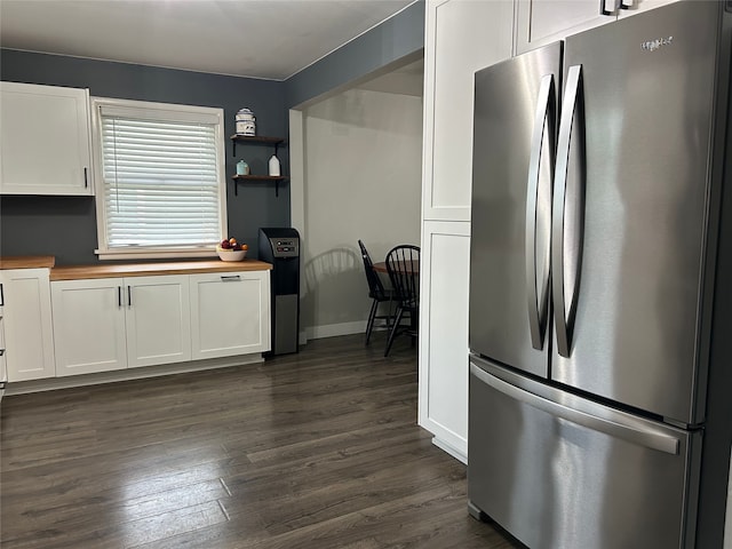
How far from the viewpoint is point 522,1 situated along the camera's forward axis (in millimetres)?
2193

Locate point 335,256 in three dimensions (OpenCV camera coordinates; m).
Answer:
(-0.31, -0.18, 5.54)

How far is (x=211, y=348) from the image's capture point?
4.29 meters

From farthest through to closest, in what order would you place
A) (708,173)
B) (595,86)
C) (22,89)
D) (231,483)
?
(22,89)
(231,483)
(595,86)
(708,173)

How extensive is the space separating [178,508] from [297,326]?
256 cm

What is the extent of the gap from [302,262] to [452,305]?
2815mm

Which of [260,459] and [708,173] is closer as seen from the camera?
[708,173]

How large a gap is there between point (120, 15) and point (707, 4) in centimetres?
321

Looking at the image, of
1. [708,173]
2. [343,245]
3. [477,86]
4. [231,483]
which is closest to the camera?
[708,173]

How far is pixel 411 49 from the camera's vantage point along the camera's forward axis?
10.5 feet

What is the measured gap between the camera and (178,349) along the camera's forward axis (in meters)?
4.16

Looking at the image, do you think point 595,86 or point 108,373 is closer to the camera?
point 595,86

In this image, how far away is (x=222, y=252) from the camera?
15.2 ft

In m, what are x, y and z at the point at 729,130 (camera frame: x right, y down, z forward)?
(0.90, -0.36, 1.35)

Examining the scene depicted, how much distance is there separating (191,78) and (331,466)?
353 centimetres

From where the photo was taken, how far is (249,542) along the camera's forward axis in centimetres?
208

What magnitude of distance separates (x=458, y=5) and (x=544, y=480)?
6.93ft

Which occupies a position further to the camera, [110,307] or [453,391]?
[110,307]

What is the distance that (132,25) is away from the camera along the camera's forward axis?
3.50m

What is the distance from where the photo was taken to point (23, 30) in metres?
3.59

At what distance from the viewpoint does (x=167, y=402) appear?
3.61 meters

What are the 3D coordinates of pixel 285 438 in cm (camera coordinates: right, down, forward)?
(-45, 91, 302)

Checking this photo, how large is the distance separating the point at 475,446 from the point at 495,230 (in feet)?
2.85
